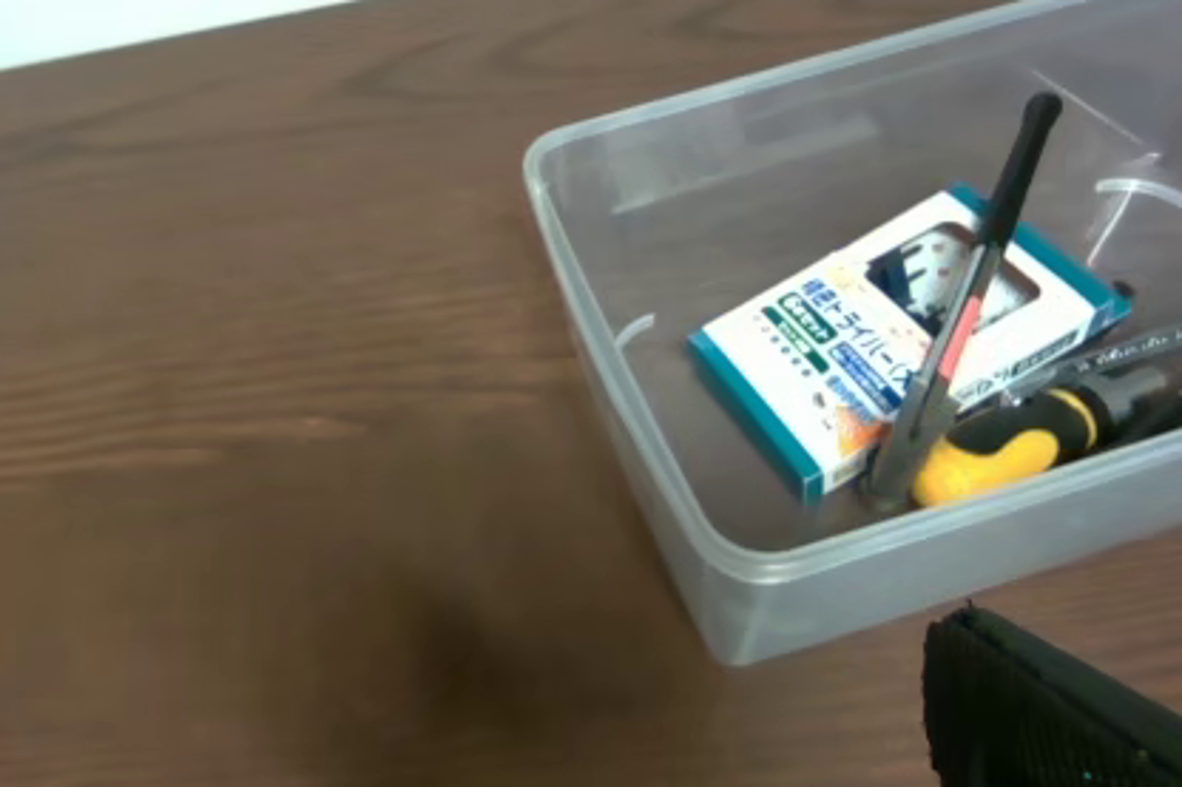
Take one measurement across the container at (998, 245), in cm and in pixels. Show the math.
Physical size: about 19.5 cm
Endpoints: (936, 27), (1085, 552)
Apparent size = sqrt((1085 - 936)^2 + (552 - 27)^2) = 546 px
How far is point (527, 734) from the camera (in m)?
0.299
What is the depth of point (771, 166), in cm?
38.0
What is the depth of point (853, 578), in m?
0.251
